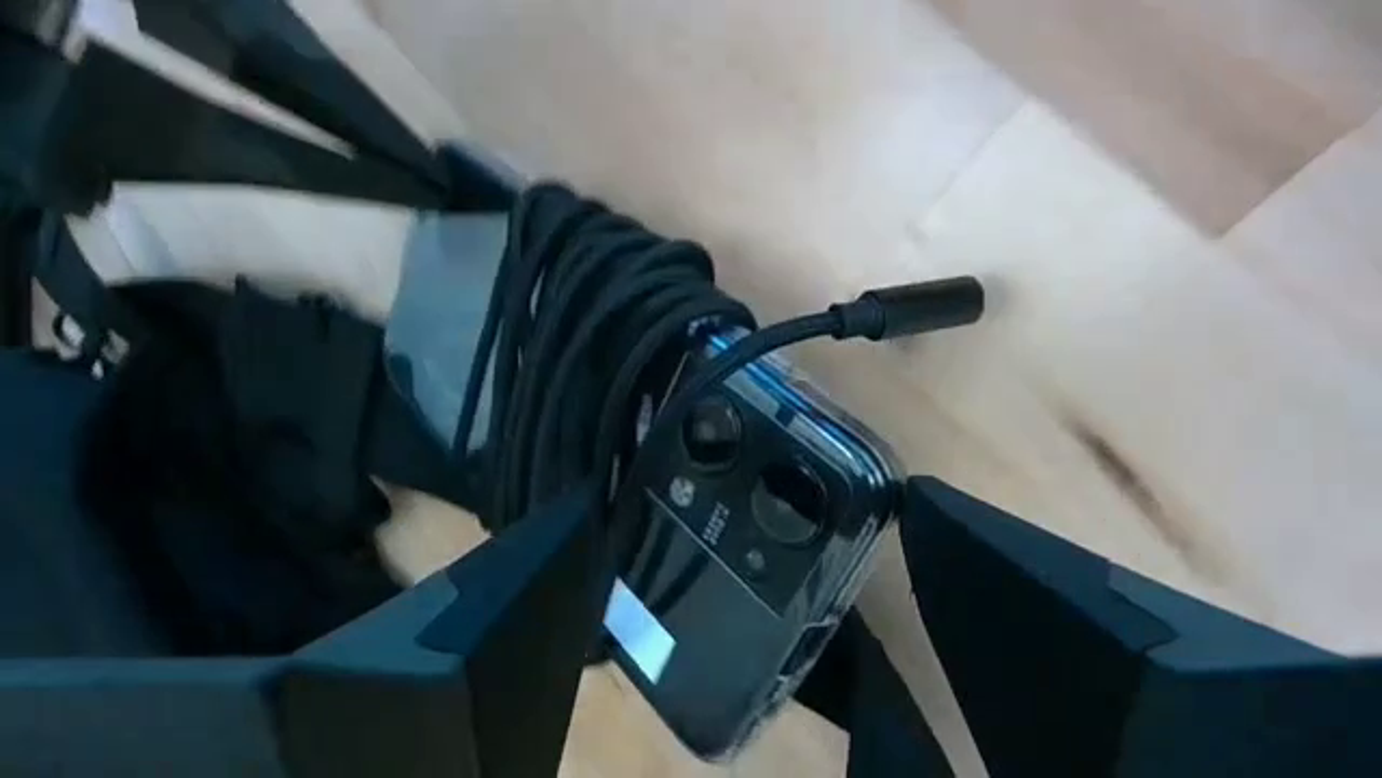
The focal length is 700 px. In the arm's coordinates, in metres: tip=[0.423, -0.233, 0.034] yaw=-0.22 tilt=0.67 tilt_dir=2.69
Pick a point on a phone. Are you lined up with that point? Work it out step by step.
Phone: pixel (754, 530)
Where the gripper would land if lowered vertically: (775, 501)
Gap right in the picture ≈ -0.004 m
Gap up in the picture ≈ -0.006 m
Picture right, in the arm's axes = (cos(yaw), sin(yaw)) = (cos(-0.22), sin(-0.22)) = (0.976, -0.218)
Picture up, in the arm's axes = (-sin(yaw), cos(yaw)) = (0.218, 0.976)
Move = gap right · picture right + gap up · picture up = -0.004 · (0.976, -0.218) + (-0.006) · (0.218, 0.976) = (-0.005, -0.005) m
Target = tip + move = (0.423, -0.233) + (-0.005, -0.005) = (0.418, -0.238) m
Length of the move = √((-0.005)² + (-0.005)²) = 0.007 m
Lined up (within 0.02 m)? 0.007 < 0.02, so yes
